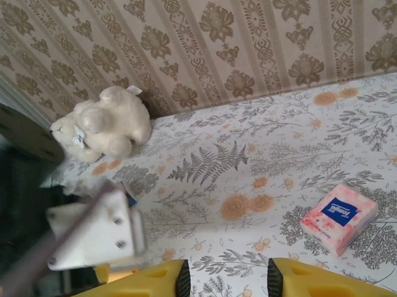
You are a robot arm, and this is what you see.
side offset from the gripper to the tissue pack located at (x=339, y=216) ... 13.1 centimetres right.
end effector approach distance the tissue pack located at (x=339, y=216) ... 18.9 centimetres.
